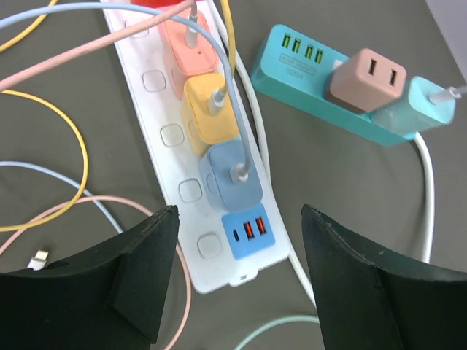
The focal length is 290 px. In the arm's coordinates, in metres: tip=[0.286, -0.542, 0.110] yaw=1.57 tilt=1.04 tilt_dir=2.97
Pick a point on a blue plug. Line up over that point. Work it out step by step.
Blue plug: pixel (232, 175)
Spot straight below the gripper: (231, 212)
Offset right in the image: about 0.000 m
Offset up in the image: about 0.021 m
Image right, in the arm's axes = (cos(yaw), sin(yaw)) = (cos(1.57), sin(1.57)) = (0.001, 1.000)
Image up, in the arm's axes = (-sin(yaw), cos(yaw)) = (-1.000, 0.001)
Move = offset right * image right + offset up * image up = 0.000 * (0.001, 1.000) + 0.021 * (-1.000, 0.001) = (-0.021, 0.000) m
Goal = tip + move = (0.286, -0.542) + (-0.021, 0.000) = (0.265, -0.542) m
Length of the move = sqrt((-0.021)^2 + 0.000^2) = 0.021 m
Lined up to begin with (within 0.02 m)? 0.021 >= 0.02, so no
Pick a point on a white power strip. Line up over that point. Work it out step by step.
White power strip: pixel (164, 138)
Spot straight below the gripper: (231, 212)
Offset right in the image: about -0.039 m
Offset up in the image: about 0.053 m
Image right, in the arm's axes = (cos(yaw), sin(yaw)) = (cos(1.57), sin(1.57)) = (0.001, 1.000)
Image up, in the arm's axes = (-sin(yaw), cos(yaw)) = (-1.000, 0.001)
Move = offset right * image right + offset up * image up = -0.039 * (0.001, 1.000) + 0.053 * (-1.000, 0.001) = (-0.053, -0.039) m
Goal = tip + move = (0.286, -0.542) + (-0.053, -0.039) = (0.233, -0.581) m
Length of the move = sqrt((-0.053)^2 + (-0.039)^2) = 0.066 m
Lined up to begin with (within 0.02 m)? 0.066 >= 0.02, so no
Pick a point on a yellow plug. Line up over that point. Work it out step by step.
Yellow plug: pixel (210, 109)
Spot straight below the gripper: (231, 212)
Offset right in the image: about -0.014 m
Offset up in the image: about 0.059 m
Image right, in the arm's axes = (cos(yaw), sin(yaw)) = (cos(1.57), sin(1.57)) = (0.001, 1.000)
Image up, in the arm's axes = (-sin(yaw), cos(yaw)) = (-1.000, 0.001)
Move = offset right * image right + offset up * image up = -0.014 * (0.001, 1.000) + 0.059 * (-1.000, 0.001) = (-0.059, -0.014) m
Goal = tip + move = (0.286, -0.542) + (-0.059, -0.014) = (0.227, -0.556) m
Length of the move = sqrt((-0.059)^2 + (-0.014)^2) = 0.061 m
Lined up to begin with (within 0.02 m)? 0.061 >= 0.02, so no
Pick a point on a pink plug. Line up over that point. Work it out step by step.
Pink plug: pixel (188, 45)
Spot straight below the gripper: (231, 212)
Offset right in the image: about -0.027 m
Offset up in the image: about 0.098 m
Image right, in the arm's axes = (cos(yaw), sin(yaw)) = (cos(1.57), sin(1.57)) = (0.001, 1.000)
Image up, in the arm's axes = (-sin(yaw), cos(yaw)) = (-1.000, 0.001)
Move = offset right * image right + offset up * image up = -0.027 * (0.001, 1.000) + 0.098 * (-1.000, 0.001) = (-0.098, -0.027) m
Goal = tip + move = (0.286, -0.542) + (-0.098, -0.027) = (0.188, -0.569) m
Length of the move = sqrt((-0.098)^2 + (-0.027)^2) = 0.102 m
Lined up to begin with (within 0.02 m)? 0.102 >= 0.02, so no
